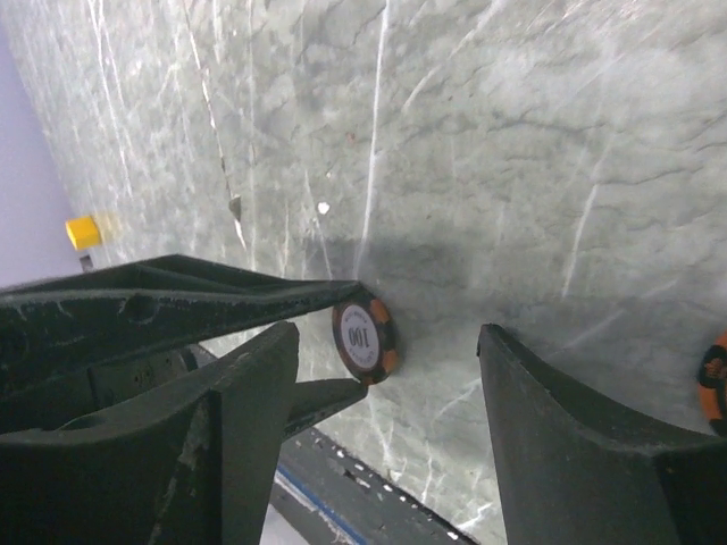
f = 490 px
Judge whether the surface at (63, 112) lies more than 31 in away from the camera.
nope
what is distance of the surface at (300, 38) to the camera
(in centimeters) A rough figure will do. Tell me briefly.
The distance from the camera to the surface at (300, 38) is 17 cm.
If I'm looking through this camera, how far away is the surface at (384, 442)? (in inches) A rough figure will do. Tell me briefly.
The estimated depth of the surface at (384, 442) from the camera is 9 in.
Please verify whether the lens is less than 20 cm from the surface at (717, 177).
yep
